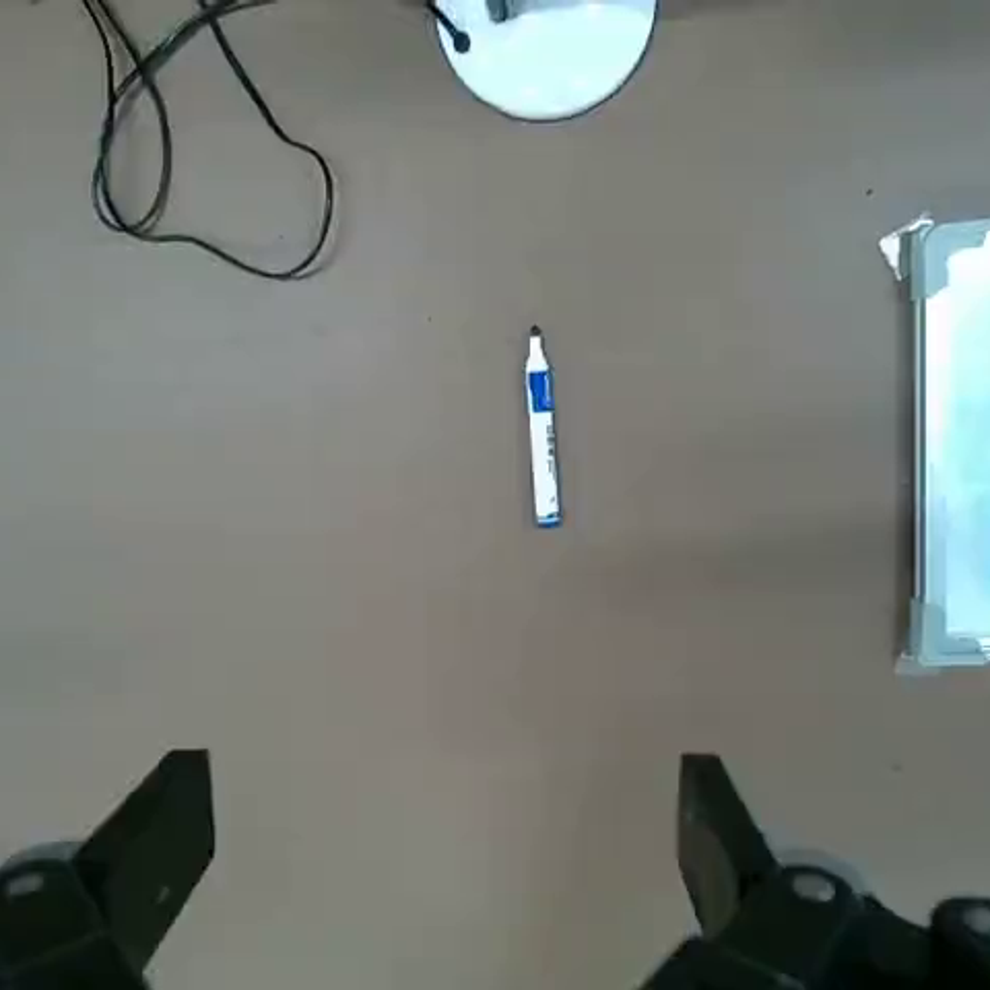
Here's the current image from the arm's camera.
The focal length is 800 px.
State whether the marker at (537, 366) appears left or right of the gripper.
That's right.
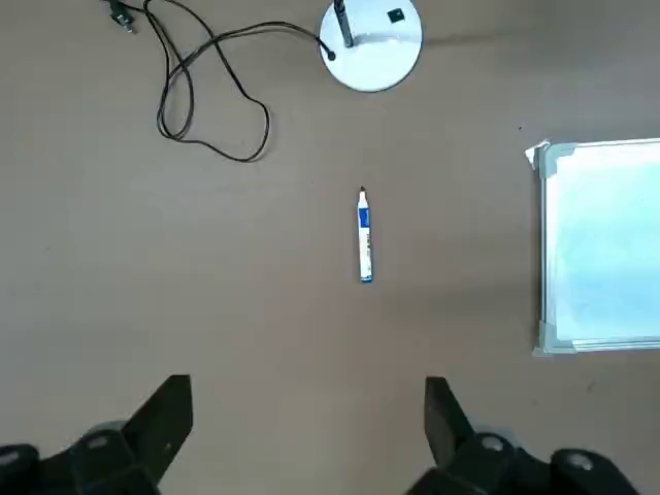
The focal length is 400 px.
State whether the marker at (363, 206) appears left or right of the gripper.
That's right.
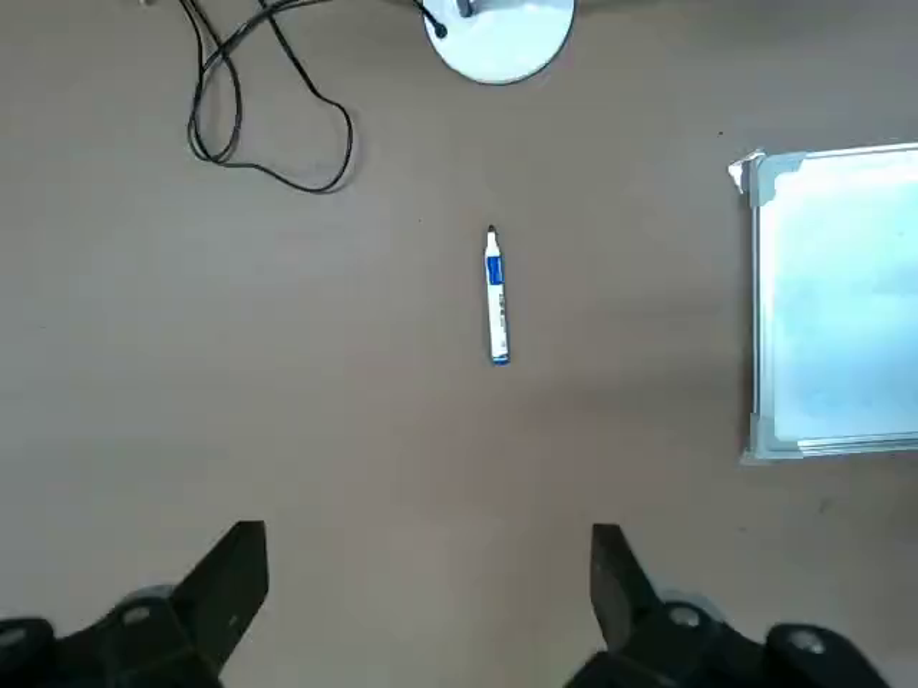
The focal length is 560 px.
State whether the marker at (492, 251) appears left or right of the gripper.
That's right.
